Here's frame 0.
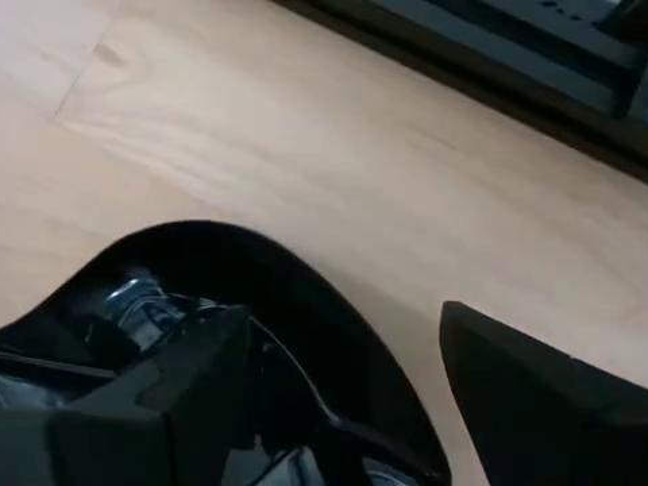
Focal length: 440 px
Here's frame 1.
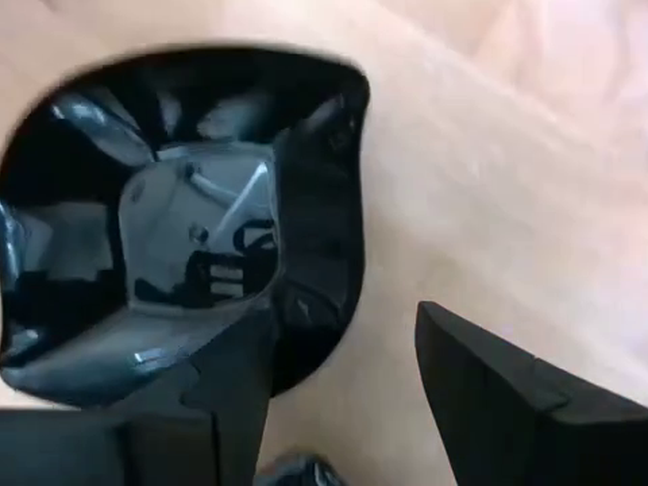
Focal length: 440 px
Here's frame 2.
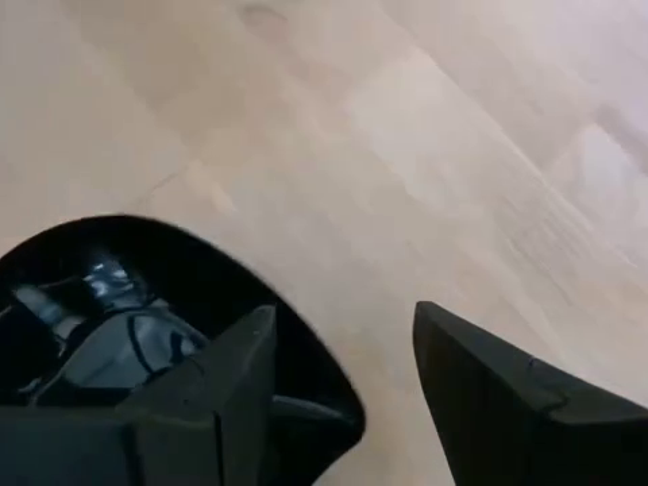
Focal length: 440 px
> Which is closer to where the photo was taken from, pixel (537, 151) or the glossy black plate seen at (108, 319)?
the glossy black plate seen at (108, 319)
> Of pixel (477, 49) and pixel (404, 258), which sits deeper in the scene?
pixel (477, 49)
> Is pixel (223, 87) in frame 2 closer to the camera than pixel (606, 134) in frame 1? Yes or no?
no
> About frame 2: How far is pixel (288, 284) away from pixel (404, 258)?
3.9 centimetres
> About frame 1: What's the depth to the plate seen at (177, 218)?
12.0 centimetres
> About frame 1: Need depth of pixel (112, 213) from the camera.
12.0 centimetres
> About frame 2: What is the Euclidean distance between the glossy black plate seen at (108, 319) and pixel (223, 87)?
8.5 centimetres
